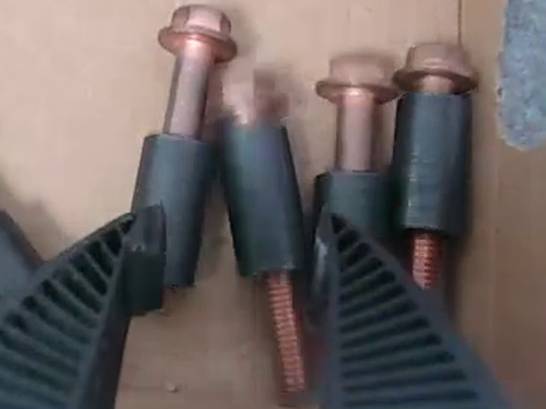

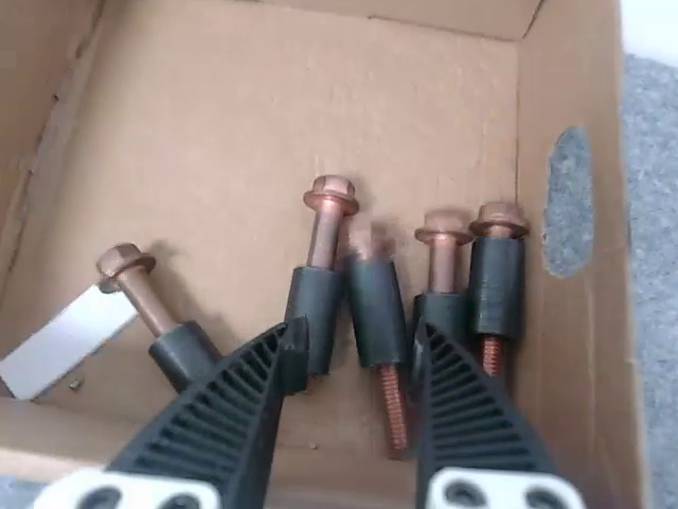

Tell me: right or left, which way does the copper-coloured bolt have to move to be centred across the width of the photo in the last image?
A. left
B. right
A.
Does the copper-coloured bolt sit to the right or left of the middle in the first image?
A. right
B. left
A.
